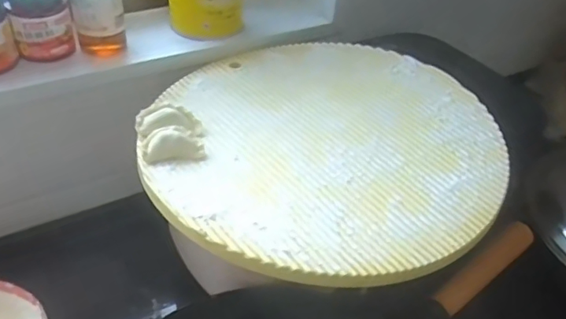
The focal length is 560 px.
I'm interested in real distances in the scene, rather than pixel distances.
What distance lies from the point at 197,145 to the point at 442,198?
0.843 feet

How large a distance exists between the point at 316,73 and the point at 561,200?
0.367 metres

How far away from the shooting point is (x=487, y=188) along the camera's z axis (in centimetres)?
56.8

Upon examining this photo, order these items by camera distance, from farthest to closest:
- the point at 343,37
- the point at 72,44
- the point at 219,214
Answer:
the point at 343,37
the point at 72,44
the point at 219,214

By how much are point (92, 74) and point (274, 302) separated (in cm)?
35.3

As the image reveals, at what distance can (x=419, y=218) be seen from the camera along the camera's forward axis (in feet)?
1.764

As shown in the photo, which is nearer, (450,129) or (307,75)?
(450,129)

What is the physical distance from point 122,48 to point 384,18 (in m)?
0.403

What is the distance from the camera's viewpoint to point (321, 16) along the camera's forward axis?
0.832 metres

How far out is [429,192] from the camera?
56.6 centimetres

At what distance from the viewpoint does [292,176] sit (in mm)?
576

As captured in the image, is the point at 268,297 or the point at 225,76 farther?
the point at 225,76

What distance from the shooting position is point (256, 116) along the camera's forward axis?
2.146 ft

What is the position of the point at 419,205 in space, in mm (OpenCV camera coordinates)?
(136, 47, 551)

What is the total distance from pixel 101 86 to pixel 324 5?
1.110 ft

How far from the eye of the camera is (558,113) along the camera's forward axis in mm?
1013

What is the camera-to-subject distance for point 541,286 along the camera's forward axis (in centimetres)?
90.2

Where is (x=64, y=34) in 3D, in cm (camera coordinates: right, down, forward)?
(-25.6, -14.6, 67.4)

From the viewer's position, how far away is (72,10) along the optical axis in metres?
0.685

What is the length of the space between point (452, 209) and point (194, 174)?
10.22 inches

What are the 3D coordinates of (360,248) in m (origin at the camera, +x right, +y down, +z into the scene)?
(0.071, 0.082, 0.504)

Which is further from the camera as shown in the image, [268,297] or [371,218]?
[268,297]

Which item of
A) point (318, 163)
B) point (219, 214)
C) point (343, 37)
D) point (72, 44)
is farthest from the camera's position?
point (343, 37)
